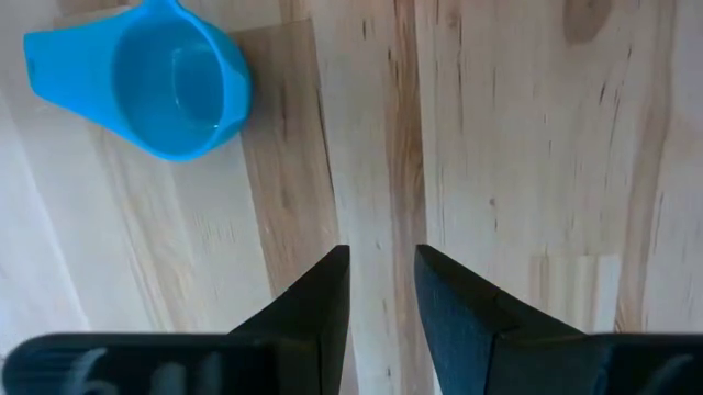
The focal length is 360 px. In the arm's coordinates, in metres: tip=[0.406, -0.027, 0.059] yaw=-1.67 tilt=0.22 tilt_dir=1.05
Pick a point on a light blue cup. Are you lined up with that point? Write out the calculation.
Light blue cup: pixel (145, 70)
Going straight down, the gripper lands at: (403, 205)
Error right in the image ≈ -0.114 m
Error up in the image ≈ 0.063 m
Image right, in the arm's axes = (cos(yaw), sin(yaw)) = (cos(-1.67), sin(-1.67)) = (-0.099, -0.995)
Image up, in the arm's axes = (-sin(yaw), cos(yaw)) = (0.995, -0.099)
Move = error right × image right + error up × image up = -0.114 × (-0.099, -0.995) + 0.063 × (0.995, -0.099) = (0.074, 0.107) m
Target = tip + move = (0.406, -0.027) + (0.074, 0.107) = (0.480, 0.080) m
Distance to move = √(0.074² + 0.107²) = 0.130 m
Lined up (within 0.02 m)? 0.130 ≥ 0.02, so no
